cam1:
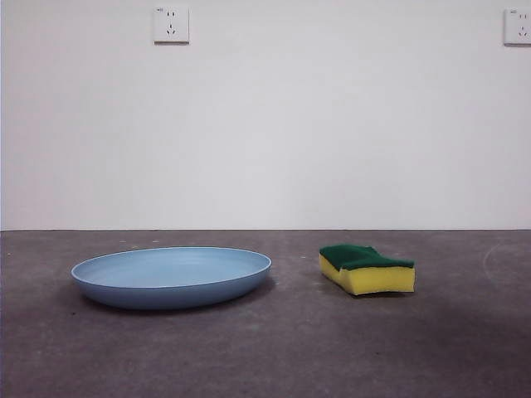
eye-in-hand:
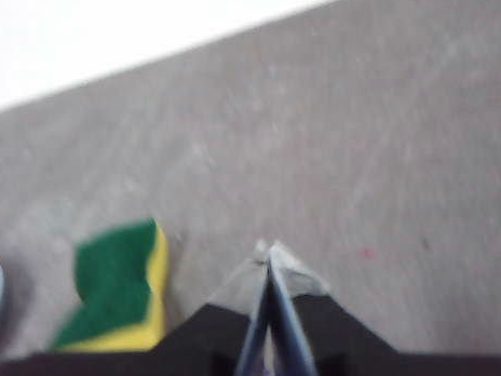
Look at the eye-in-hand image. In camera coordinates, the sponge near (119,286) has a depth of 0.331 m.
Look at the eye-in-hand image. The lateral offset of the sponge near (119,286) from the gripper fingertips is 0.102 m to the left.
